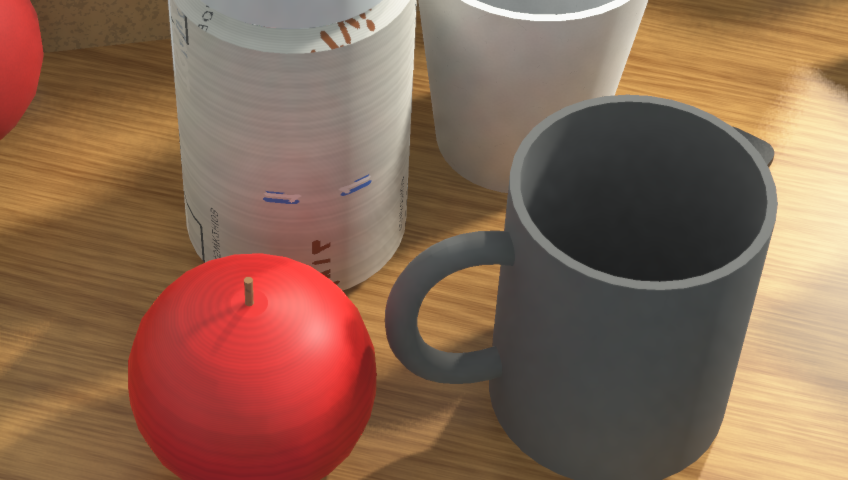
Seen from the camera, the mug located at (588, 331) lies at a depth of 53.7 centimetres.
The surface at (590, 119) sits 57.0 centimetres from the camera.
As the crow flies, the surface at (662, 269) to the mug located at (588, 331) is 8.9 centimetres.
